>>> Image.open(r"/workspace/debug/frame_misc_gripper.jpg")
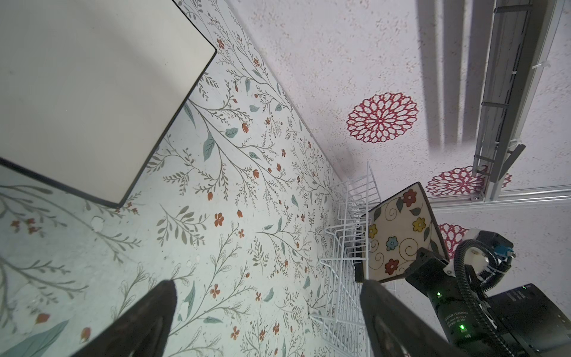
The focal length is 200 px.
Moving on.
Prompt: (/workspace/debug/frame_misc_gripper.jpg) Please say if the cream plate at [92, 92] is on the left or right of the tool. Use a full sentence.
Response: The cream plate at [92, 92] is positioned to the gripper's left.

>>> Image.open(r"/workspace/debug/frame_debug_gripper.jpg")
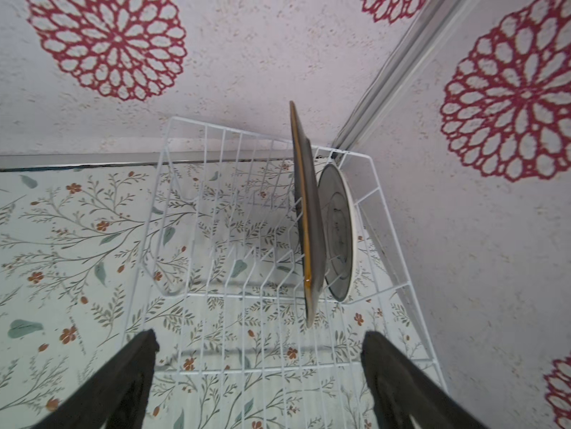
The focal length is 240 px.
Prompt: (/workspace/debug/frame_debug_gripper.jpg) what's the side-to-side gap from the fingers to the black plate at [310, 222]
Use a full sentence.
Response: Seen from the wrist camera, the black plate at [310, 222] is offset from the fingertips by 1.6 inches to the right.

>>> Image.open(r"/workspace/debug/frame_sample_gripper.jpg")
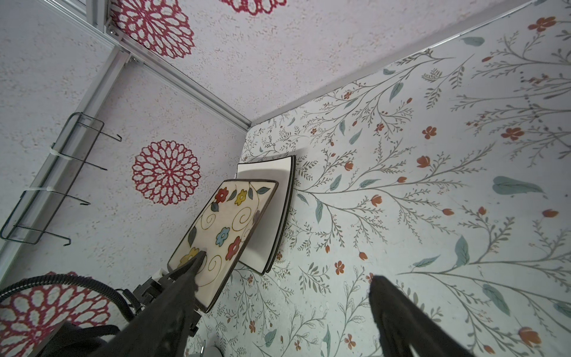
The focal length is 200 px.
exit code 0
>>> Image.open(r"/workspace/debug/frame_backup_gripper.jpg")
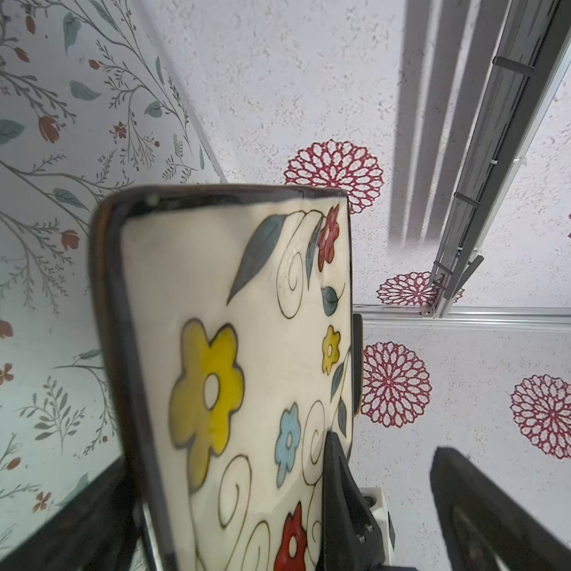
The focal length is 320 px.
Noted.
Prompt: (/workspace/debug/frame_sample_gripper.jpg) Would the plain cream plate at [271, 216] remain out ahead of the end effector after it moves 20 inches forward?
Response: No.

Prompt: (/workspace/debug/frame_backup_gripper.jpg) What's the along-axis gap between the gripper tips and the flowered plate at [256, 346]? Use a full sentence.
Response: Ignoring sideways offset, the flowered plate at [256, 346] is ahead of the fingertips along the approach axis by 1.4 inches.

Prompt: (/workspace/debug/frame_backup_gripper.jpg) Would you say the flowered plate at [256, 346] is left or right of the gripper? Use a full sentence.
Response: With respect to the fingers, the flowered plate at [256, 346] is located on the left.

